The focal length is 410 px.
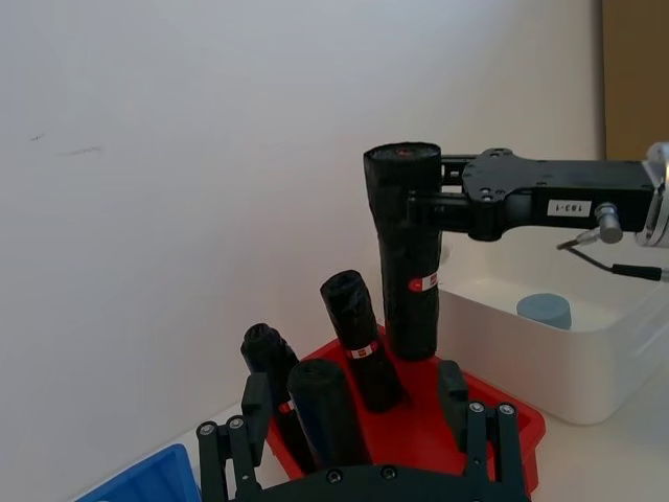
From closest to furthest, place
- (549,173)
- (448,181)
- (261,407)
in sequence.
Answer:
(261,407) < (549,173) < (448,181)

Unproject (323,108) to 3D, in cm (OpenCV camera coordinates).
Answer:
(-1.6, -17.5, 52.8)

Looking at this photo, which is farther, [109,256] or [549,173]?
[109,256]

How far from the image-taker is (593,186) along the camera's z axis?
0.22 metres

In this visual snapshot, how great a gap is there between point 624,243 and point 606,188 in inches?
11.54

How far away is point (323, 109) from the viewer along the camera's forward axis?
52.8 cm

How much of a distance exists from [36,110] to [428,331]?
412 millimetres

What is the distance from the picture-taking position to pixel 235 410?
0.54 meters

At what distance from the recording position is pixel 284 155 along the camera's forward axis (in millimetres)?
514

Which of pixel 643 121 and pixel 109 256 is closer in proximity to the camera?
pixel 109 256

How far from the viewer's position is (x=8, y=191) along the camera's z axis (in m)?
0.39

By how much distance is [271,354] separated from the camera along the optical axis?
355 mm

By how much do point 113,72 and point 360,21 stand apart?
304mm

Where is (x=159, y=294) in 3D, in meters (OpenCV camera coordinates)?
(-0.203, 0.057, 0.471)

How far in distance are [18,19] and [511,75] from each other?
0.66 meters

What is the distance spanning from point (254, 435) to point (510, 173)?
0.654ft

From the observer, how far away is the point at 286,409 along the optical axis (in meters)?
0.38

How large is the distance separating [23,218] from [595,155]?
945 millimetres

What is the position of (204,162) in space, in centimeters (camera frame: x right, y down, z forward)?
(-15.1, -9.4, 47.0)

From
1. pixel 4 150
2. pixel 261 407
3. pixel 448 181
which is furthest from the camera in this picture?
pixel 4 150

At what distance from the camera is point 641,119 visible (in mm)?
738

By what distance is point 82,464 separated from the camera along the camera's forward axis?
0.46 m

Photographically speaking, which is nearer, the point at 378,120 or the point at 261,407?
the point at 261,407
